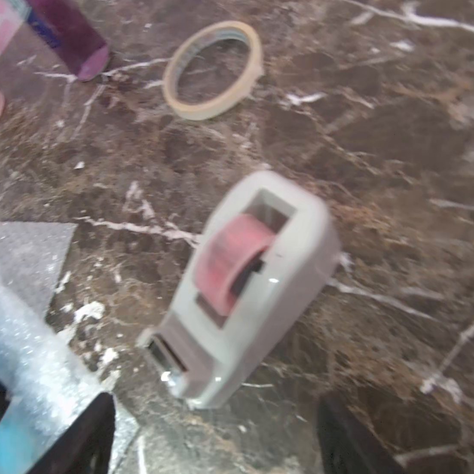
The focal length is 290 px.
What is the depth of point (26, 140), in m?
0.361
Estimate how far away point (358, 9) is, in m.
0.217
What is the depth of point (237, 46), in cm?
25.9
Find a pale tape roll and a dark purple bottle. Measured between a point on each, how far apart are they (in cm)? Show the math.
Pale tape roll: pixel (225, 30), depth ≈ 26.3 cm
Dark purple bottle: pixel (45, 7), depth ≈ 27.8 cm
Offset in the image plane ≈ 17.6 cm
Depth offset = 27.8 - 26.3 = 1.5 cm
Distance = √(offset in the image plane² + depth offset²) = √(17.6² + 1.5²) = 17.7 cm
